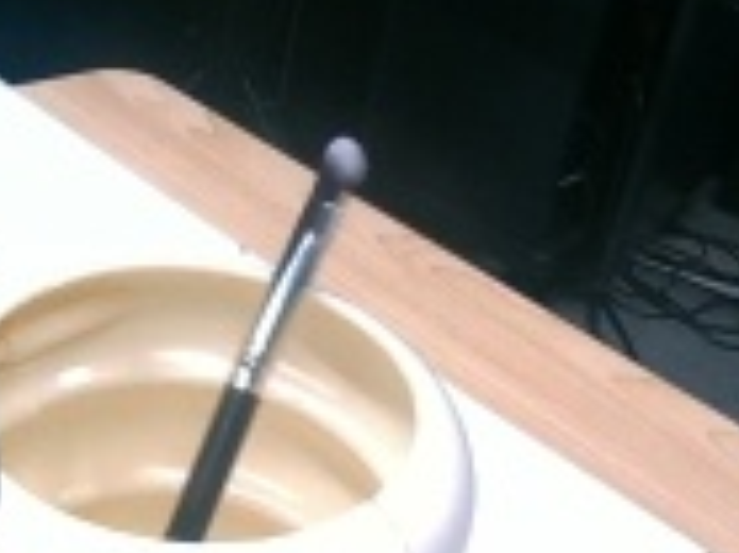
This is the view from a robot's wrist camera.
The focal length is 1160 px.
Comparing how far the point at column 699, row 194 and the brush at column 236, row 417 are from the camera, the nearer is the brush at column 236, row 417.
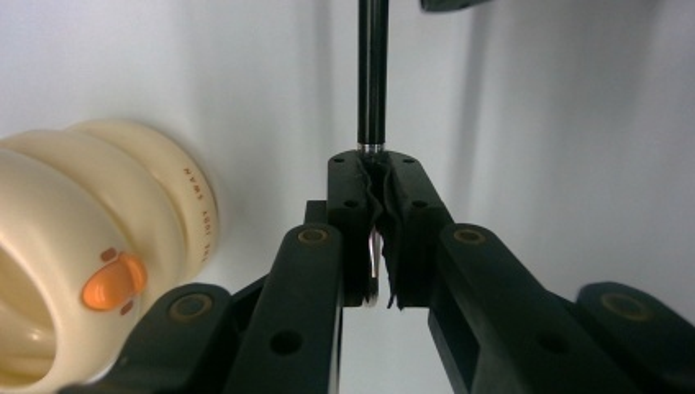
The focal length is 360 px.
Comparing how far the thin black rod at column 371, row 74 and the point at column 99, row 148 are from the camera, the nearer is the thin black rod at column 371, row 74.
